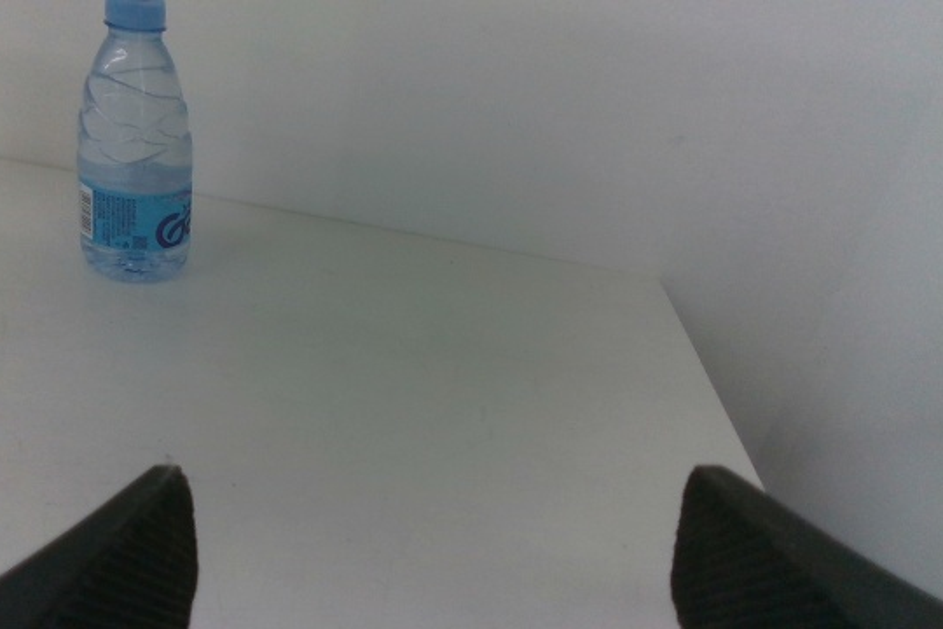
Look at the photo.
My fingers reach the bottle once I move 16 centimeters to the left, 1 centimeter up and 36 centimeters forward.
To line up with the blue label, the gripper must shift left.
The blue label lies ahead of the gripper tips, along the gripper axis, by 37 centimeters.
